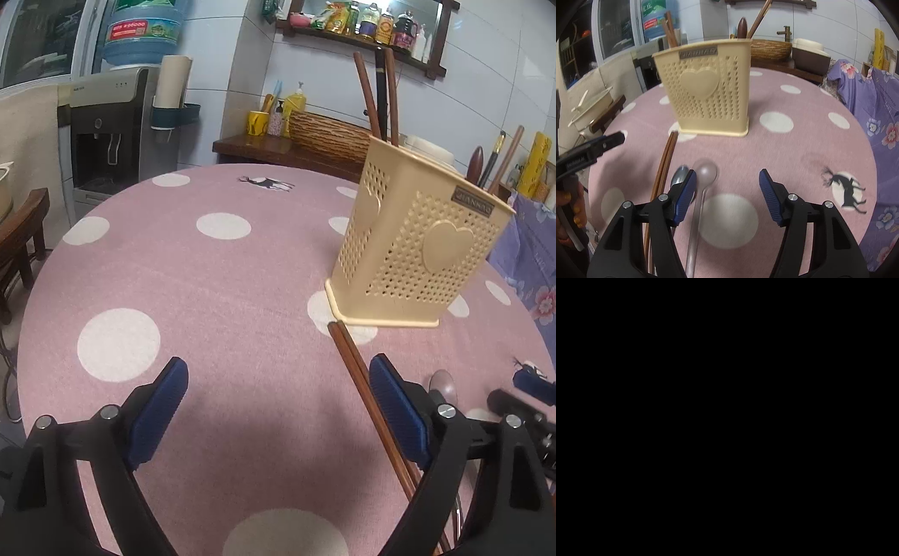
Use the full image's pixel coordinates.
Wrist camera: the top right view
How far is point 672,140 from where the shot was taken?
224mm

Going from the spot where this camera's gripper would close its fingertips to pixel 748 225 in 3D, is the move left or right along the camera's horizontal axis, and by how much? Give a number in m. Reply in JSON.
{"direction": "right", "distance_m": 0.021}

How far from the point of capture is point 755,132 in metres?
0.233

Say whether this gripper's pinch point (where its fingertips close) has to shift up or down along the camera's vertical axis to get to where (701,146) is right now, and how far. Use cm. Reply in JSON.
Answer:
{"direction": "up", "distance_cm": 2.2}

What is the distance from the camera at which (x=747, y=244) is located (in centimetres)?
10.6

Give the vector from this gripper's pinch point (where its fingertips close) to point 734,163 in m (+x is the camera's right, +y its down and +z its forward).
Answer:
(0.008, 0.001, 0.058)

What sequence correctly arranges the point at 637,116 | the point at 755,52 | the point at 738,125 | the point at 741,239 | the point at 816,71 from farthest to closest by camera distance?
1. the point at 755,52
2. the point at 816,71
3. the point at 637,116
4. the point at 738,125
5. the point at 741,239

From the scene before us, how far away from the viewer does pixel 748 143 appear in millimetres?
215

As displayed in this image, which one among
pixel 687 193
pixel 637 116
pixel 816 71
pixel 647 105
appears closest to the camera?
pixel 687 193

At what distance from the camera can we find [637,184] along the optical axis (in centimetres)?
16.4

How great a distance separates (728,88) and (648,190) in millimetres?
186

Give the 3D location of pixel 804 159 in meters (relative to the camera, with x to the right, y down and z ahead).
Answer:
(0.120, 0.034, 0.182)

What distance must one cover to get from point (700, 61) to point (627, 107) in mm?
422

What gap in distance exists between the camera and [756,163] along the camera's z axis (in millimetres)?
185

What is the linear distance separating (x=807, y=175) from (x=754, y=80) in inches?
14.64

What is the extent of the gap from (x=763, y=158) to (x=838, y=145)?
166mm

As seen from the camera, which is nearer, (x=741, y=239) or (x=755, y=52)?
(x=741, y=239)

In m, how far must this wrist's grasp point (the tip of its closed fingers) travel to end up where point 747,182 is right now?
0.048

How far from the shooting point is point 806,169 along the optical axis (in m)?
0.167

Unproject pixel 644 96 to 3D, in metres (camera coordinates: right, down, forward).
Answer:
(-0.332, -0.165, 0.429)

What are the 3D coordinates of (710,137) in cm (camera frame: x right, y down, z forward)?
(-3.1, -0.2, 23.2)

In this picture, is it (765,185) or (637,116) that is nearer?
(765,185)

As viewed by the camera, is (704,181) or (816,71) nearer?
(704,181)

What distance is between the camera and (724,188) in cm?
16.1

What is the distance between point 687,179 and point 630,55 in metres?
1.169

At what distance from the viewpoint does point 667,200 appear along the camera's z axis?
7.0 centimetres

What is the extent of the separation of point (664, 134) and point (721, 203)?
181 mm
